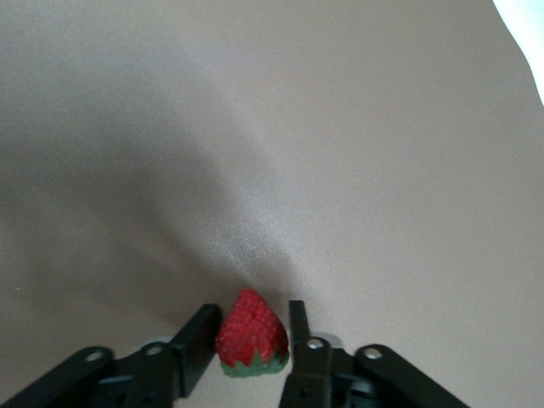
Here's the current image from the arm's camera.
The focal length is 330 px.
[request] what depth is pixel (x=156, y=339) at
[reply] Close to 14.3 cm.
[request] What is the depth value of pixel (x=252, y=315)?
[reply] It's about 13.5 cm away.
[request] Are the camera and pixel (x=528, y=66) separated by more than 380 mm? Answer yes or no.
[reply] No.
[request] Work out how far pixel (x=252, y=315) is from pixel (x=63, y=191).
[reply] Looks like 9.2 cm.
